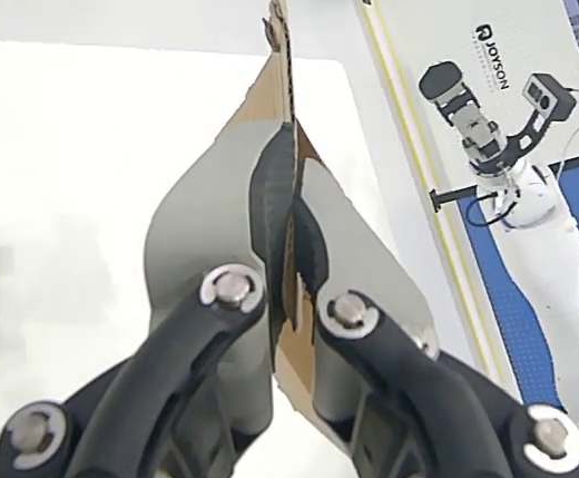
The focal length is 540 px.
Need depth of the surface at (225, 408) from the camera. around 9.3 centimeters
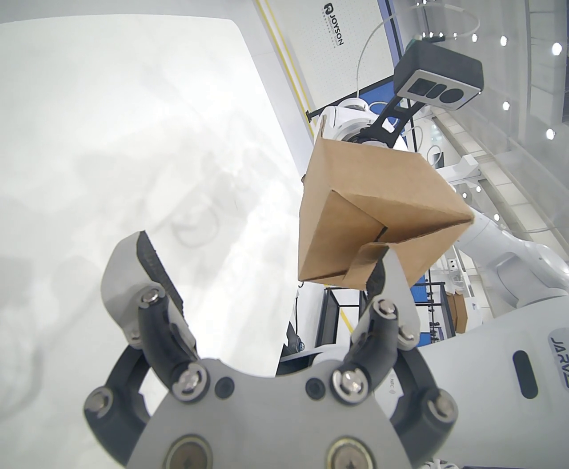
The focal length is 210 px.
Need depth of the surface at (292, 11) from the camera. around 210.3 centimeters
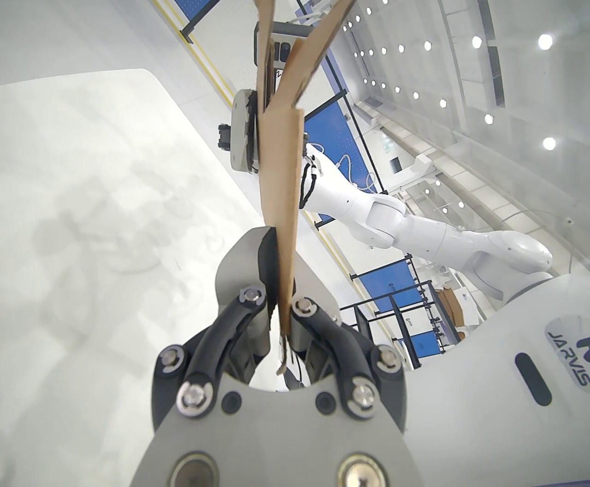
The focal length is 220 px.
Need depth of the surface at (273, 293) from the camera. around 11.1 centimeters
